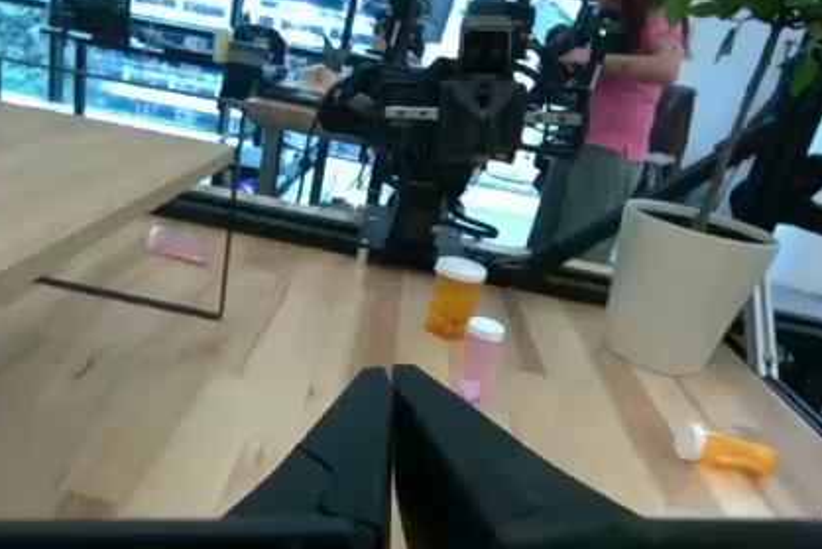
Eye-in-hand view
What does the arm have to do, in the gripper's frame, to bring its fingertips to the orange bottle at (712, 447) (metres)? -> 0.265 m to the right, 0.210 m down and 0.291 m forward
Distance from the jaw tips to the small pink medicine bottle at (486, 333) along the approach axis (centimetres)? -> ~32.7 cm
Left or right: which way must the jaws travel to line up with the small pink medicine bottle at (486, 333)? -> right
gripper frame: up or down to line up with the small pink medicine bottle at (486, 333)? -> down
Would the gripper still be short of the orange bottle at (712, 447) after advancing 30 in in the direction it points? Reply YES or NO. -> NO
